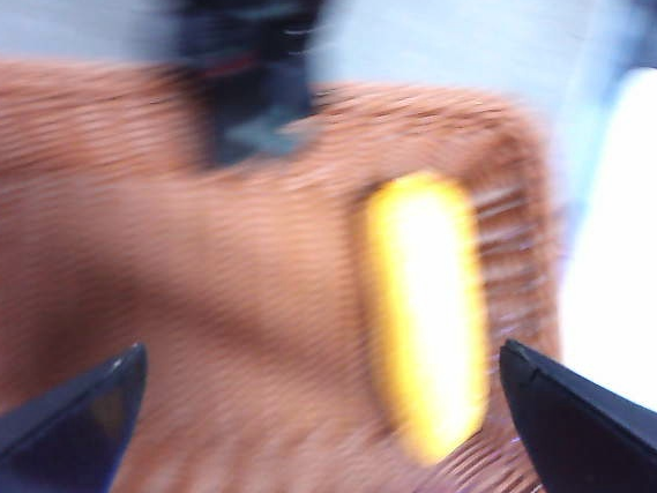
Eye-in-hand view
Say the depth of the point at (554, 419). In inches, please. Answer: It's about 4.1 in away.
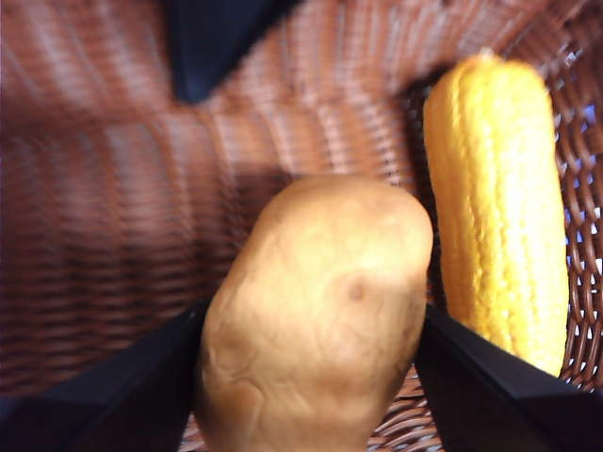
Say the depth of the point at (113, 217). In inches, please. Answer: It's about 6.6 in away.
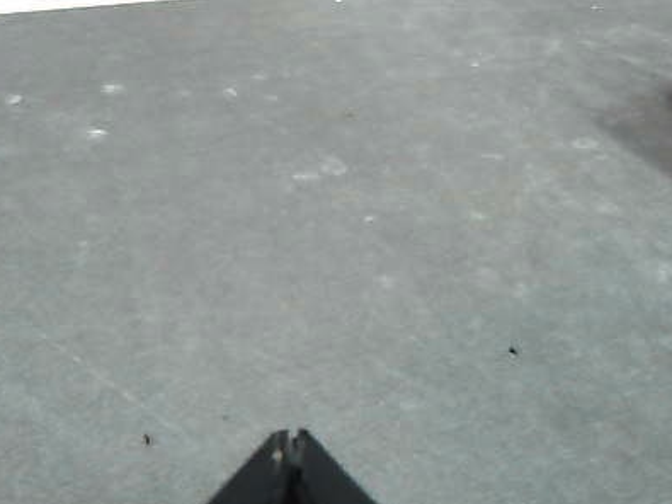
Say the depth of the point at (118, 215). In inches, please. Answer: It's about 15.5 in away.
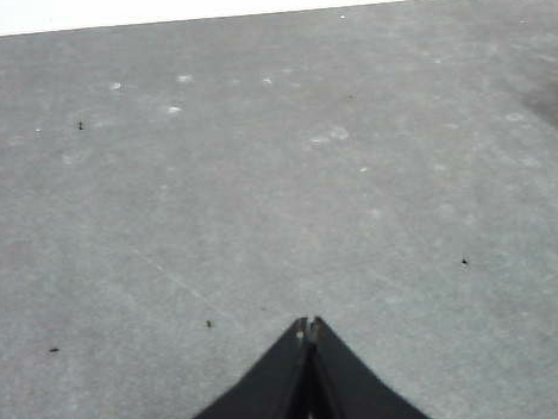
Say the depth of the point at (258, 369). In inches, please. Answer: It's about 4.0 in away.
